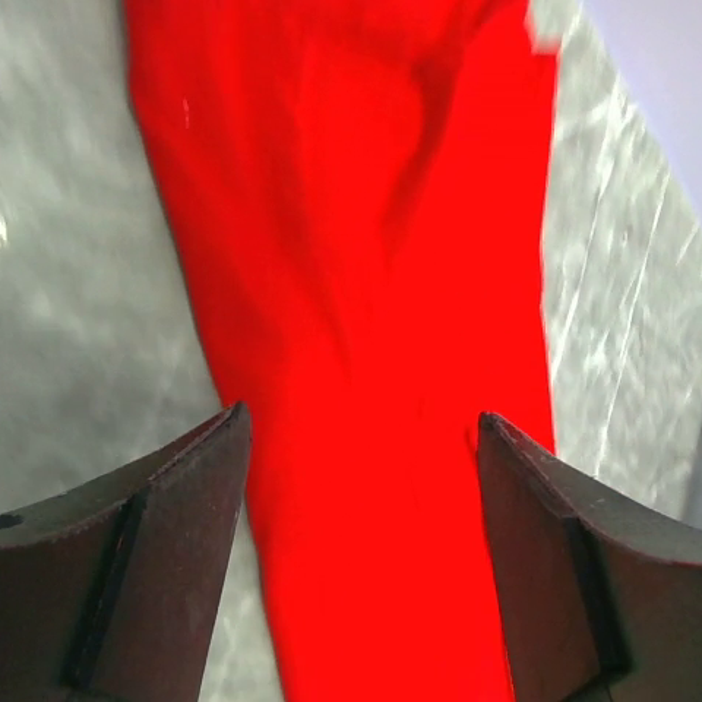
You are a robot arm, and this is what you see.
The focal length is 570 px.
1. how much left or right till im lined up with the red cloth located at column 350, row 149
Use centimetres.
1.4 cm to the left
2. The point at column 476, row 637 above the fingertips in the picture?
no
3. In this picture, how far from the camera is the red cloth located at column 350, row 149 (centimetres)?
28.2 cm
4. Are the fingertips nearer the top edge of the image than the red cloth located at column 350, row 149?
no
